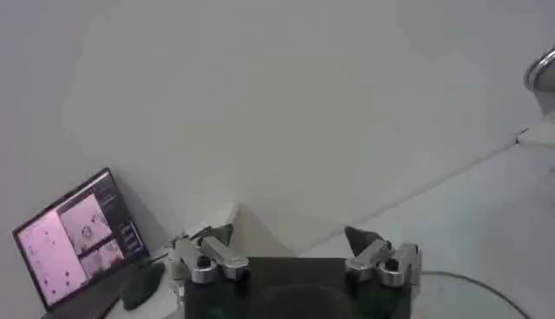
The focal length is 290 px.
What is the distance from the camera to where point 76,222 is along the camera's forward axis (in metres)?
0.735

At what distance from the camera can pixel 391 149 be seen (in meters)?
0.644

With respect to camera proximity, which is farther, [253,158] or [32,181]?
[32,181]

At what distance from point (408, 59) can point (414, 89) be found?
64mm

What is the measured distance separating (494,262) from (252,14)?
0.605 m

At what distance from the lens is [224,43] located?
1.992ft

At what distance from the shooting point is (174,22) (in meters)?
0.604

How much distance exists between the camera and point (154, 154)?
69.7cm

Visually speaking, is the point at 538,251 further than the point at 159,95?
No

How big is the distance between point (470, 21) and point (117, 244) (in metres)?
0.925

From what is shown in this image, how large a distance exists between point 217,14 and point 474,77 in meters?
0.549

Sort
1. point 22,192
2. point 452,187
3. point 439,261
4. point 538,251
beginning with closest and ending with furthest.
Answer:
1. point 538,251
2. point 439,261
3. point 452,187
4. point 22,192

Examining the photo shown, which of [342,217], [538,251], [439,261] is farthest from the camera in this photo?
[342,217]

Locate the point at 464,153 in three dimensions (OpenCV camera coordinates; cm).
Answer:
(42.0, -1.3, 63.2)

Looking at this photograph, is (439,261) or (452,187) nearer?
(439,261)

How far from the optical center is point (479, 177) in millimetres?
591

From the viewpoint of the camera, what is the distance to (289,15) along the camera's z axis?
1.902 feet

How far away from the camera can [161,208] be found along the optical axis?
740mm

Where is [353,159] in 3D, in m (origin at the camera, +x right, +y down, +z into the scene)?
(0.179, -0.002, 0.658)

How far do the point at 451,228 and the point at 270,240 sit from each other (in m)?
0.410

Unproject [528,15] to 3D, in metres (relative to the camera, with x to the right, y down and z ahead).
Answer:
(0.484, -0.277, 0.547)

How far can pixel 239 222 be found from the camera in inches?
28.57

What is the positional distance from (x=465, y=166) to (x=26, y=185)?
43.32 inches
